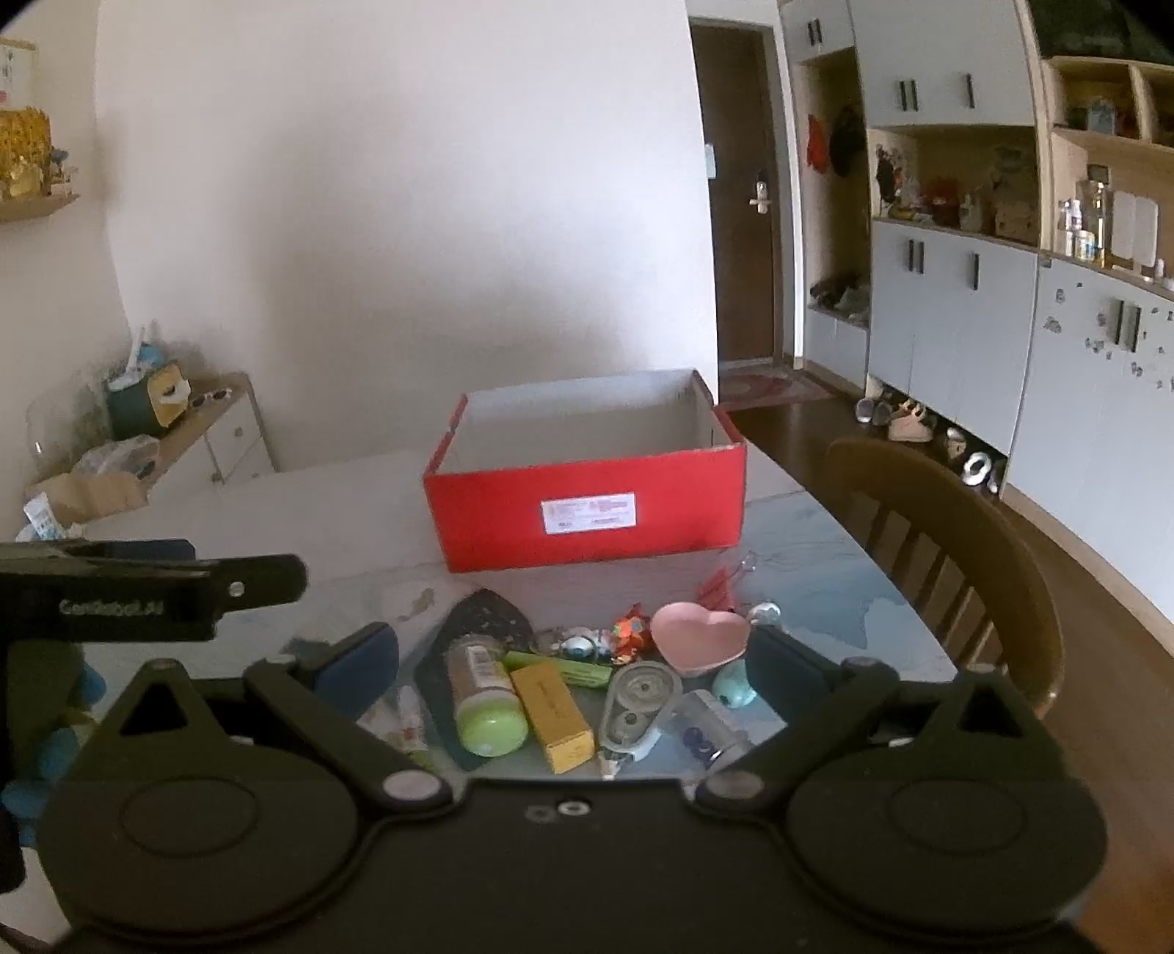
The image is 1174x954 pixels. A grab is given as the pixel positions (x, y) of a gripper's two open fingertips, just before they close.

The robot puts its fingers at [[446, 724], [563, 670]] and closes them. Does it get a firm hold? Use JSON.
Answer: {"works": true}

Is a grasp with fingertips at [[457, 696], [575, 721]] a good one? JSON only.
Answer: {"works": false, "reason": "too_narrow"}

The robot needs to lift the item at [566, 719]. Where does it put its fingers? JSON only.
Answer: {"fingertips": [[448, 729], [578, 689]]}

